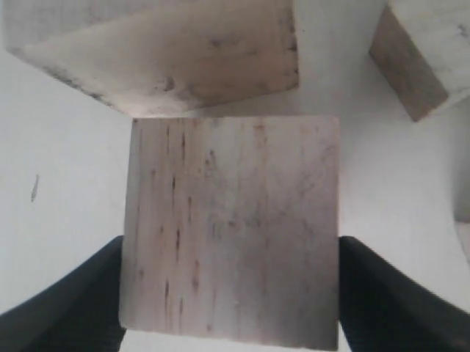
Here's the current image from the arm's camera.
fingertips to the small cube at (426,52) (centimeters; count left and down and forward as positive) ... (-6, -7, 1)
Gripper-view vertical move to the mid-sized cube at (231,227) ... up
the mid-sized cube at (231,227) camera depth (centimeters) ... 9
